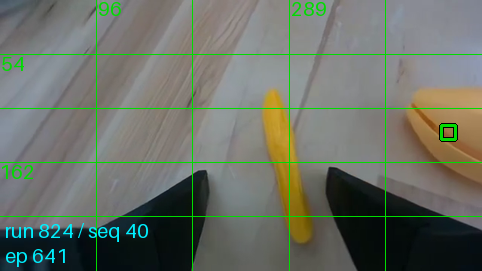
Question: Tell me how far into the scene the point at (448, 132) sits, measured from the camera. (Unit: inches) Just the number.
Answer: 3.9

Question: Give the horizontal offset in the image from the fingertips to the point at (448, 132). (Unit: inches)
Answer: right: 2.9

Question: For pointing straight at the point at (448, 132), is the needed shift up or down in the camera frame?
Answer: up

